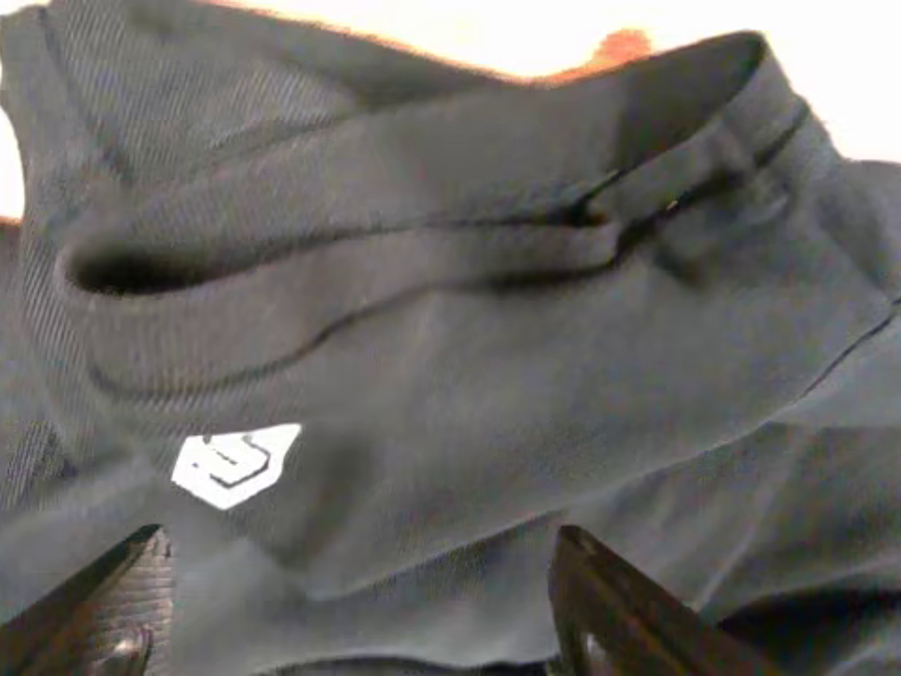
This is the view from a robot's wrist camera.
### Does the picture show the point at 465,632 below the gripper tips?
Yes

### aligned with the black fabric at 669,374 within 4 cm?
No

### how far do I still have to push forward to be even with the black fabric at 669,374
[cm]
7.0 cm

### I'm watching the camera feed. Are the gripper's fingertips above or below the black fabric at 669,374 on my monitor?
Below

